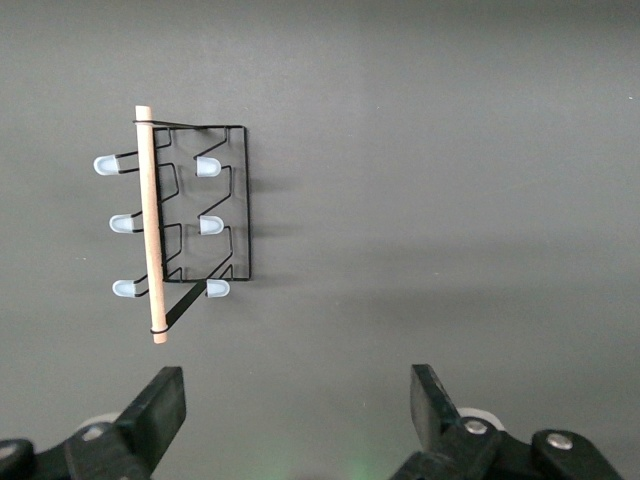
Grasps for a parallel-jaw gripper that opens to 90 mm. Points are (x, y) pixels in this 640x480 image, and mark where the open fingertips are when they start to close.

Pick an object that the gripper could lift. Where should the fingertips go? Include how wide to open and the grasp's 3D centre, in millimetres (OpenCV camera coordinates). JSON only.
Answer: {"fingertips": [[120, 145], [126, 182]], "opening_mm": 41, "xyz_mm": [-224, -90, 432]}

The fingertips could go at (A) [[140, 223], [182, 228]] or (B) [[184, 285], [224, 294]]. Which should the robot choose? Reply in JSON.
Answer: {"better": "A", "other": "misses"}

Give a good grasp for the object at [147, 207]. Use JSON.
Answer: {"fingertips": [[143, 259], [185, 251]]}

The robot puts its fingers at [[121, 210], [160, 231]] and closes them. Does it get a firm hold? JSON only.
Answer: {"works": false, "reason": "blocked"}

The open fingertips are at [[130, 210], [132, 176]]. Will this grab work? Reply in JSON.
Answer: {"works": false, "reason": "finger_hits_object"}

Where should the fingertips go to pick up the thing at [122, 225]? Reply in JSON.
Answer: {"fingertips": [[127, 203], [143, 239]]}

